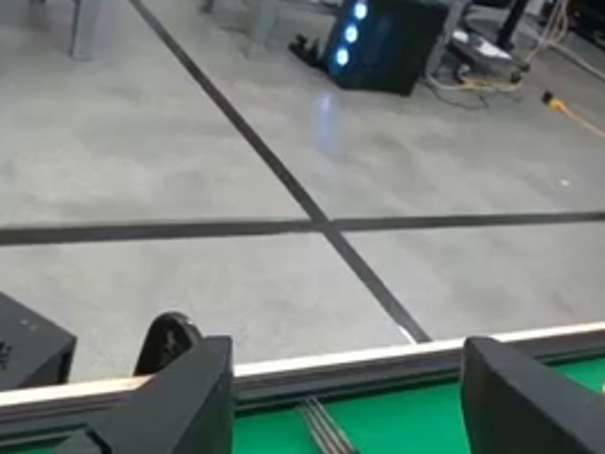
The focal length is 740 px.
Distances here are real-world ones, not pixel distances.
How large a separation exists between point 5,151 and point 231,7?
6.531 ft

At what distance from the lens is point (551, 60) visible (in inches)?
194.68

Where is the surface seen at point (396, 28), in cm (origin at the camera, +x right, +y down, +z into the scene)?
(40.3, -86.3, 324.7)

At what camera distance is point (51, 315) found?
1606mm

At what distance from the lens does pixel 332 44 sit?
3326mm

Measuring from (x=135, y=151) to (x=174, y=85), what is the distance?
58.4cm

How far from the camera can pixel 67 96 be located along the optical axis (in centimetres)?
246.7

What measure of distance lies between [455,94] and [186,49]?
1406 millimetres

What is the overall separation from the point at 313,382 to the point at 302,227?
5.748 feet

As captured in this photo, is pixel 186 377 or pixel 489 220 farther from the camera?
pixel 489 220

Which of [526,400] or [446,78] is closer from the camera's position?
[526,400]

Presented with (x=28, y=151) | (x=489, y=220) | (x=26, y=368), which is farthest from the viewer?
(x=489, y=220)

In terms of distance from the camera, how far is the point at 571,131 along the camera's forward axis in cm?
387.4

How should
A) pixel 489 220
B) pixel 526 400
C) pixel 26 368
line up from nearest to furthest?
pixel 526 400, pixel 26 368, pixel 489 220

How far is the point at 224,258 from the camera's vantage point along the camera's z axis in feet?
6.508

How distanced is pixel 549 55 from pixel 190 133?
3.347 meters

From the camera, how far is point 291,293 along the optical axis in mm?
1949

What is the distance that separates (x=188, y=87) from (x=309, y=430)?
98.12 inches

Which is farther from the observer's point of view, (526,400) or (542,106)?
(542,106)

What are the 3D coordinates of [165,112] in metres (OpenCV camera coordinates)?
(-0.483, -0.400, 2.595)

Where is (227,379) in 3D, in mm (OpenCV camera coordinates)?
(-10, 20, 94)

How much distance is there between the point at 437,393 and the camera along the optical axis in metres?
0.550

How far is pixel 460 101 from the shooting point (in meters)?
3.712
